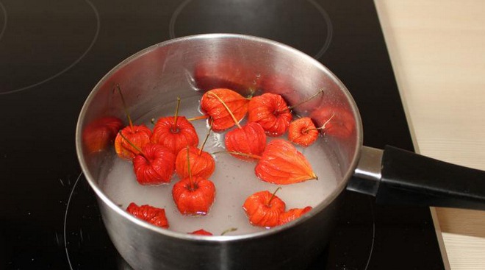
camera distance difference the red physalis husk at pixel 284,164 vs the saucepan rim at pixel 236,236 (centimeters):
11.4
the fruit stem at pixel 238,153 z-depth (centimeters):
60.7
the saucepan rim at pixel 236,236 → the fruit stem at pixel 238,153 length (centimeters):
12.5
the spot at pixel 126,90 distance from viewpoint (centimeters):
61.9
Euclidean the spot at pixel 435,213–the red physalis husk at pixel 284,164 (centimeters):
11.1
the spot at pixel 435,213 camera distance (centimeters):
61.0
